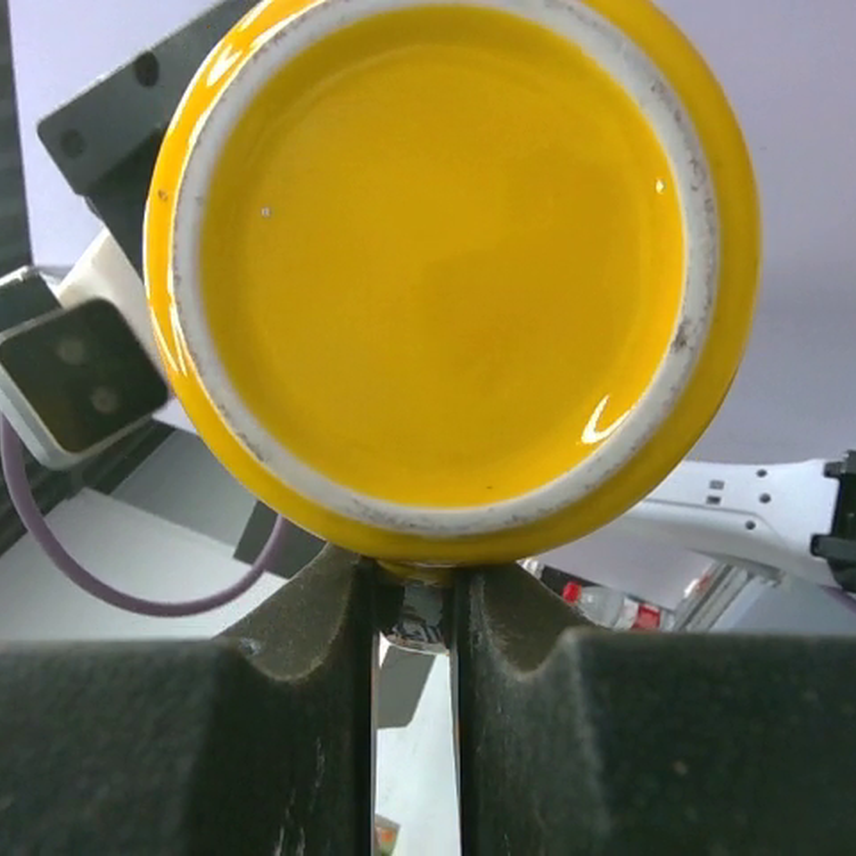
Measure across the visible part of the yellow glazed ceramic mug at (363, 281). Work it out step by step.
Physical size ≈ 8.0 cm
Edge pixels: (147, 281), (755, 281)
Apparent size = 755 − 147 = 608 px
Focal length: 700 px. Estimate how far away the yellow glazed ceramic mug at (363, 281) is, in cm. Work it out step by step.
Distance = focal length × physical size ÷ apparent size = 700 × 8.0 ÷ 608 = 9.2 cm
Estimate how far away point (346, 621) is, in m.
0.086
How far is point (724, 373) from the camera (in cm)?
9.0
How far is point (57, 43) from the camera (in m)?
0.663
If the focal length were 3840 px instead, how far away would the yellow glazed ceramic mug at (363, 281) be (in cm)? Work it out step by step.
Distance = focal length × physical size ÷ apparent size = 3840 × 8.0 ÷ 608 = 50.5 cm
